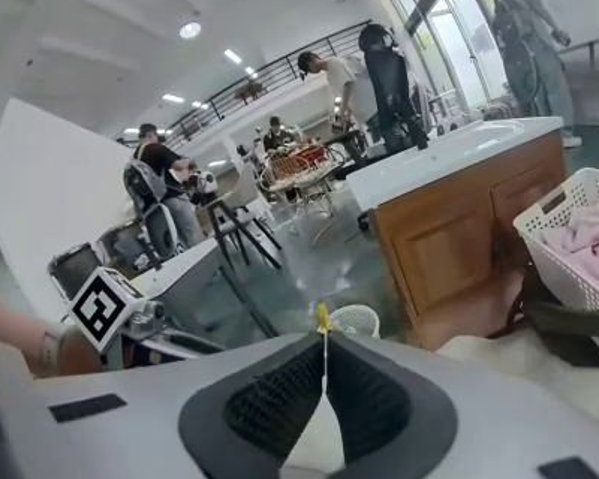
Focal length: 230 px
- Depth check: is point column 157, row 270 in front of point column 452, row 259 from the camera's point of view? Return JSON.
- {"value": false}
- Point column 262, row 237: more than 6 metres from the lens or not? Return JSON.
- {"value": false}
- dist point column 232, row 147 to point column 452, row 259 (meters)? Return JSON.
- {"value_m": 6.5}
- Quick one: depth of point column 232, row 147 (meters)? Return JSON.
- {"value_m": 6.0}
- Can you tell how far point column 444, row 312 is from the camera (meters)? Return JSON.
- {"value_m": 0.7}
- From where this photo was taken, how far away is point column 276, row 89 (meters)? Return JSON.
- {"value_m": 5.3}
